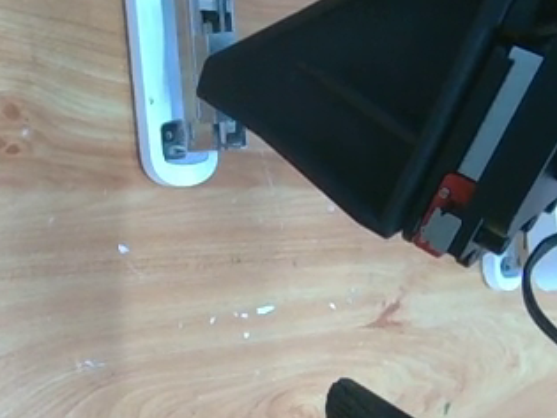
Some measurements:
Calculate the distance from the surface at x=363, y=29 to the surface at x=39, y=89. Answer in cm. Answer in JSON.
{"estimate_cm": 10.1}

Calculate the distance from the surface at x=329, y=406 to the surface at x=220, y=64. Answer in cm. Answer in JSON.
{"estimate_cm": 11.4}

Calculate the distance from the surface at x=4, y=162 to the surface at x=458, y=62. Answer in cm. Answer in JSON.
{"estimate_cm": 13.2}

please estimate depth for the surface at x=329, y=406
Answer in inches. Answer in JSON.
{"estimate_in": 5.9}

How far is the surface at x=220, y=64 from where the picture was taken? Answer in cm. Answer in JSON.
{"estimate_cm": 22.6}

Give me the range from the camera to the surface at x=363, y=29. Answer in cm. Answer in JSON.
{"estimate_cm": 19.8}

